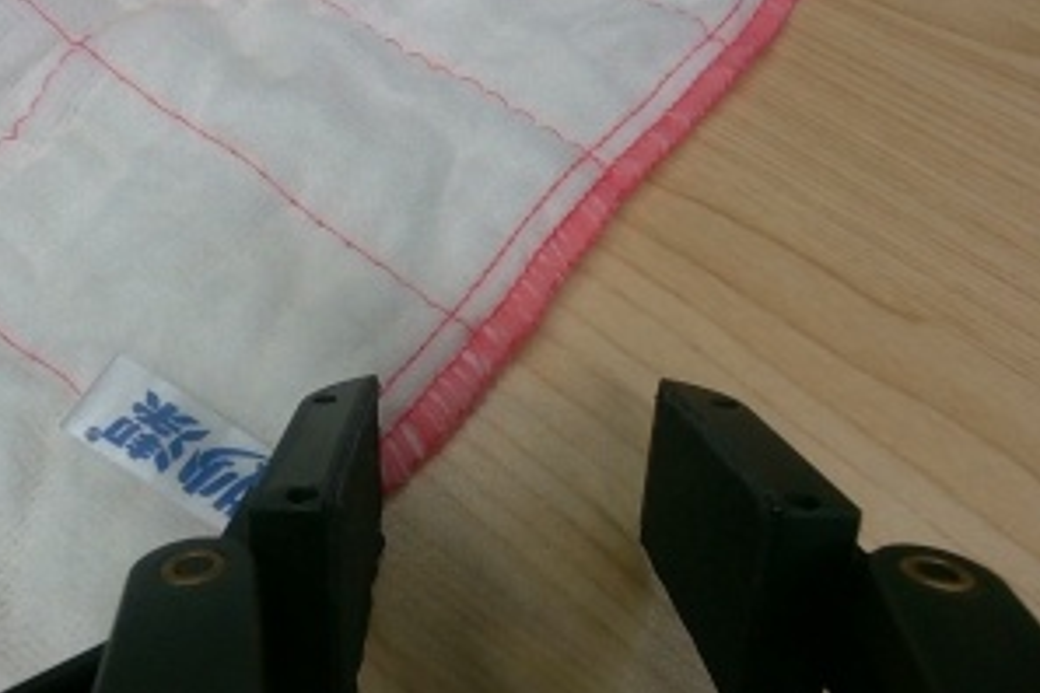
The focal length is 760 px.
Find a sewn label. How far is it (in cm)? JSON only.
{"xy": [173, 432], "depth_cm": 11.4}
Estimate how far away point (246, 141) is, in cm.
13.8
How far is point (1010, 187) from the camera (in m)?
0.152
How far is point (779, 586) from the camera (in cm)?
7.0
